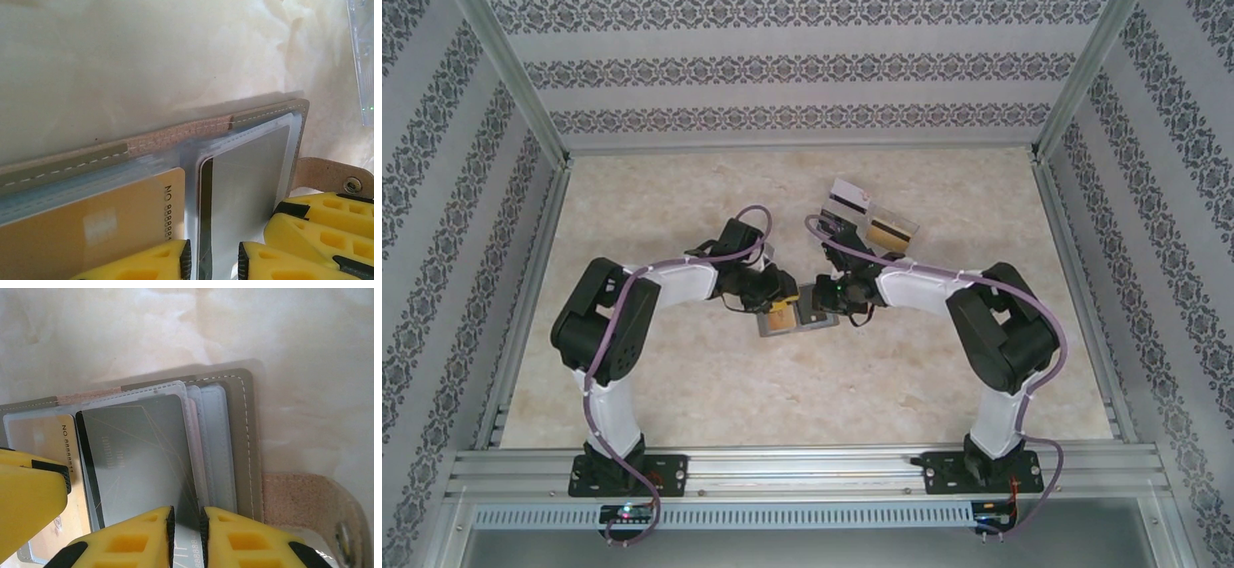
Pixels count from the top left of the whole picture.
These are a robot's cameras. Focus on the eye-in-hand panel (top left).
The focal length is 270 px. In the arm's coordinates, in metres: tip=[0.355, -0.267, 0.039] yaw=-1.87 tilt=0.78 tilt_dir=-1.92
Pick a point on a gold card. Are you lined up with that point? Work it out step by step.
Gold card: at (88, 229)
Spot straight below the gripper: (192, 234)
Error right in the image: about -0.034 m
Error up in the image: about 0.025 m
Image right, in the arm's axes = (cos(yaw), sin(yaw)) = (cos(-1.87), sin(-1.87)) = (-0.295, -0.956)
Image up, in the arm's axes = (-sin(yaw), cos(yaw)) = (0.956, -0.295)
Move = error right * image right + error up * image up = -0.034 * (-0.295, -0.956) + 0.025 * (0.956, -0.295) = (0.034, 0.025) m
Goal = tip + move = (0.355, -0.267) + (0.034, 0.025) = (0.389, -0.242) m
Length of the move = sqrt(0.034^2 + 0.025^2) = 0.042 m
Lined up (within 0.02 m)? 0.042 >= 0.02, so no
